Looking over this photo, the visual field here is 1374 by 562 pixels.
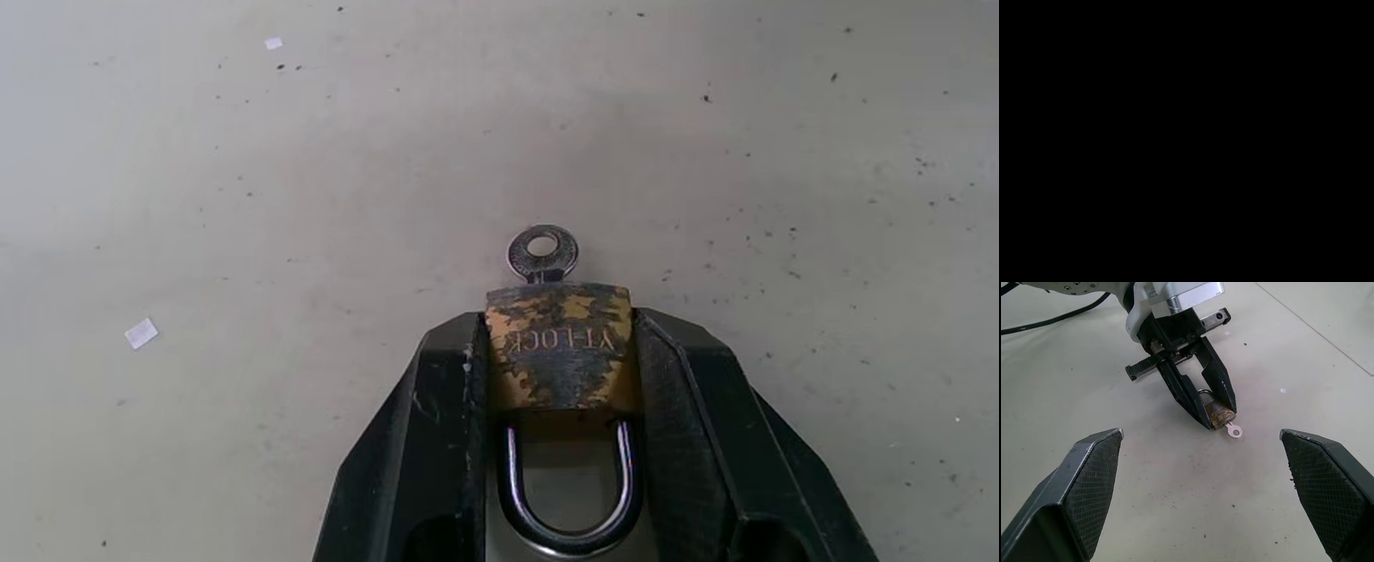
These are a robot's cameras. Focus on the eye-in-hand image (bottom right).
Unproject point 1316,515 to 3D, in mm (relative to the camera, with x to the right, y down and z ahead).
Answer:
(44, 32, 76)

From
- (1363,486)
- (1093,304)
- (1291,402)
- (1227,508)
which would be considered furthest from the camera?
(1093,304)

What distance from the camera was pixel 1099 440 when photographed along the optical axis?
0.08m

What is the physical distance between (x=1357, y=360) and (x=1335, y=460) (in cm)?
25.7

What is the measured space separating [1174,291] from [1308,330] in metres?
0.23

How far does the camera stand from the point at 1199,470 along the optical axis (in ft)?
0.62

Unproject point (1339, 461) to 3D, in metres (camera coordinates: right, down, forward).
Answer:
(0.045, 0.012, 0.067)

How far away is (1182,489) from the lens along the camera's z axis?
0.18 meters

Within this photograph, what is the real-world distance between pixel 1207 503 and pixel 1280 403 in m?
0.12

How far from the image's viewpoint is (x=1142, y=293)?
0.14 meters

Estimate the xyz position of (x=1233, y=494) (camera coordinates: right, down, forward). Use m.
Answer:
(0.037, 0.056, 0.177)

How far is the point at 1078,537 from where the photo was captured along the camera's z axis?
0.06 metres

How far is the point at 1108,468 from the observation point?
8.5 cm

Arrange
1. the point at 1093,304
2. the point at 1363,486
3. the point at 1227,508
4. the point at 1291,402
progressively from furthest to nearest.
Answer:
the point at 1093,304 → the point at 1291,402 → the point at 1227,508 → the point at 1363,486

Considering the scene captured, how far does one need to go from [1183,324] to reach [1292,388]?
0.13 meters

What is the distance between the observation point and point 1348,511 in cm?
6.1

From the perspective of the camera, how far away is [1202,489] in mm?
181

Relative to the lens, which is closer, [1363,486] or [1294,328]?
[1363,486]

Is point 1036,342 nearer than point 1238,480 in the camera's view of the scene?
No

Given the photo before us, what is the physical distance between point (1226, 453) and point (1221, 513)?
0.05 meters

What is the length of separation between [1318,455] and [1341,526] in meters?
0.02

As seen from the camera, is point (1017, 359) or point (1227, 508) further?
point (1017, 359)

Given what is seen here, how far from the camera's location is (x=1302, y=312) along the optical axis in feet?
0.98
